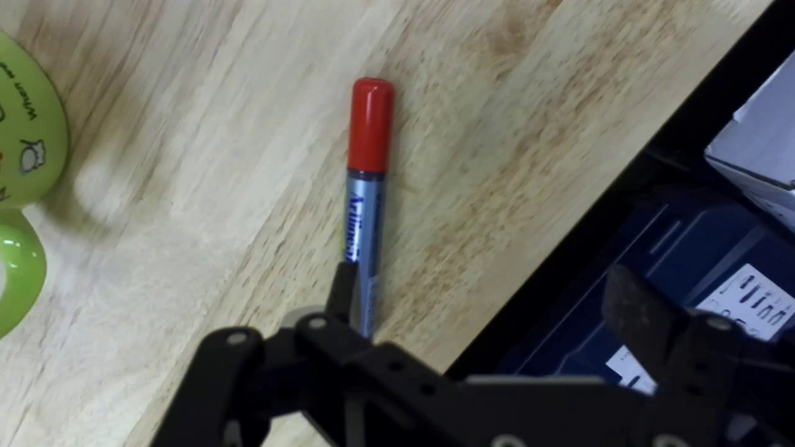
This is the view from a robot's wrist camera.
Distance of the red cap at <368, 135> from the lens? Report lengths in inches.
Close to 7.2 inches.
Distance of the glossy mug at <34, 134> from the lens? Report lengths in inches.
Close to 6.8 inches.
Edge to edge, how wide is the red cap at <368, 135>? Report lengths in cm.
It's about 1.6 centimeters across.
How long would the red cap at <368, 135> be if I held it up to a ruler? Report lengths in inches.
My estimate is 1.4 inches.
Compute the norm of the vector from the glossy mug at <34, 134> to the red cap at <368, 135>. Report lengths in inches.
That's roughly 4.9 inches.
